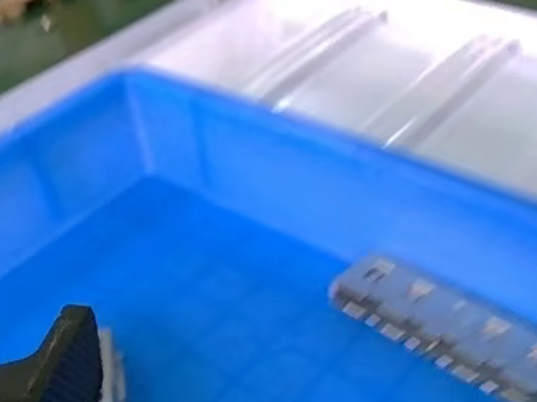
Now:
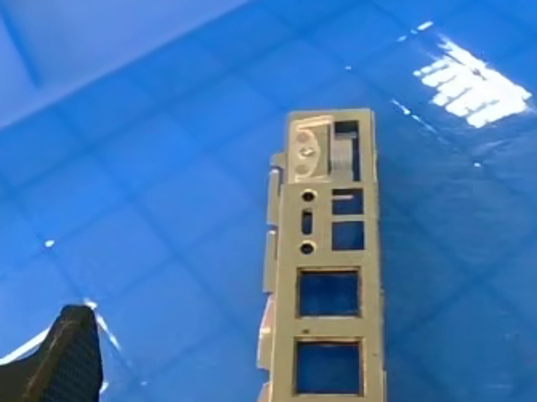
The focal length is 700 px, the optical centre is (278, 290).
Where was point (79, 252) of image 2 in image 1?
out of view
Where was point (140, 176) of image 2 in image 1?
out of view
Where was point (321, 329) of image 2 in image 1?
out of view
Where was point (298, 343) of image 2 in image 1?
out of view
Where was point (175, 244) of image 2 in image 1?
out of view
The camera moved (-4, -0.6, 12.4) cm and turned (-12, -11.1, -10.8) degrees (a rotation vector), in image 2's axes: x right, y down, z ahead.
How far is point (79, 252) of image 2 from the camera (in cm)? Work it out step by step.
Match in image 1: out of view, so can't triangulate
Depth ≈ 23.3 cm
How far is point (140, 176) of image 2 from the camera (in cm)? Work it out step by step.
Match in image 1: out of view, so can't triangulate
Depth ≈ 25.0 cm
